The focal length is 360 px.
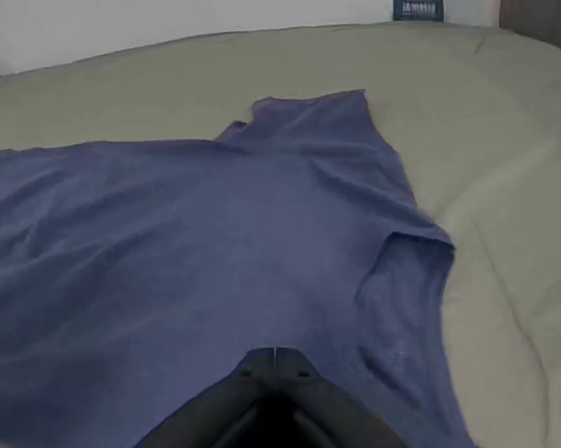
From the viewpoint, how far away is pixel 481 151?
15.60 inches

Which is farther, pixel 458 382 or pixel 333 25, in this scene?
pixel 333 25

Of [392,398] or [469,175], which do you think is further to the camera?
[469,175]

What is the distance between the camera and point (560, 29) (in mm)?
629

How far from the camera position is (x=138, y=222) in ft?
1.057

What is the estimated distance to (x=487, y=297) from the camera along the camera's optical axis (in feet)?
0.851

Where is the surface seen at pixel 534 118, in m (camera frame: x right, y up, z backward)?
(0.377, 0.149, -0.440)

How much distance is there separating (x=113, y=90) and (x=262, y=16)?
58.7 cm

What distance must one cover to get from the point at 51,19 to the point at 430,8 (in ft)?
4.308

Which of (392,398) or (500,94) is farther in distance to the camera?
(500,94)

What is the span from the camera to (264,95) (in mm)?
569

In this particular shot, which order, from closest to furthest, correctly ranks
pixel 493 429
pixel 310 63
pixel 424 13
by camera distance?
pixel 493 429, pixel 310 63, pixel 424 13

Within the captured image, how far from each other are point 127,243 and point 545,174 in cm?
45.3

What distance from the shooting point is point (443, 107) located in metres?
0.487

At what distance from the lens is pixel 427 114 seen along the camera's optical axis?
477mm

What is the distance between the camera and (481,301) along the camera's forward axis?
0.258m

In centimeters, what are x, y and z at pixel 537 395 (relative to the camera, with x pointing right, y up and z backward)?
(17.6, -12.3, -19.5)

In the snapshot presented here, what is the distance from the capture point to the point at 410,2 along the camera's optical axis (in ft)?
3.237

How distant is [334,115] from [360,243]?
0.216 metres

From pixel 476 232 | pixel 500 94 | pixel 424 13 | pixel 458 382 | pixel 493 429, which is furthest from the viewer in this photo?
pixel 424 13

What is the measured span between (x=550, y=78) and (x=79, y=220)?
792 millimetres

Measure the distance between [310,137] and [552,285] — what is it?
1.003 feet

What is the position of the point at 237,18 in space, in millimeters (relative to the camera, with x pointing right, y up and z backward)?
(-136, 649, -1027)
